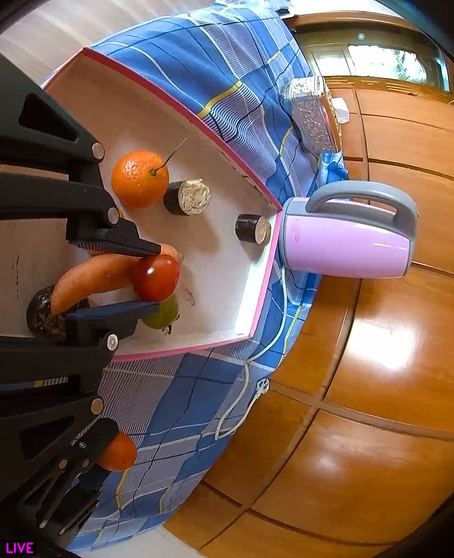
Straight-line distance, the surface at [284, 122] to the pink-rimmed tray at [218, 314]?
~376 millimetres
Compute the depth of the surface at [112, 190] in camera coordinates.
~128 millimetres
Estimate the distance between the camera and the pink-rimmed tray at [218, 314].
~258 millimetres
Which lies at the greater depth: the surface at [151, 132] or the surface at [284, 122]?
the surface at [284, 122]
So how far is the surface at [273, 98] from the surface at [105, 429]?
~525 millimetres
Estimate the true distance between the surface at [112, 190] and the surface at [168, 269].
~72 millimetres
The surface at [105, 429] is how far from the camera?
~114 millimetres
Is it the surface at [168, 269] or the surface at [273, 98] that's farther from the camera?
the surface at [273, 98]
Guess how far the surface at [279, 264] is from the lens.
~381 millimetres
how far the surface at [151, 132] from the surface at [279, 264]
~314 millimetres
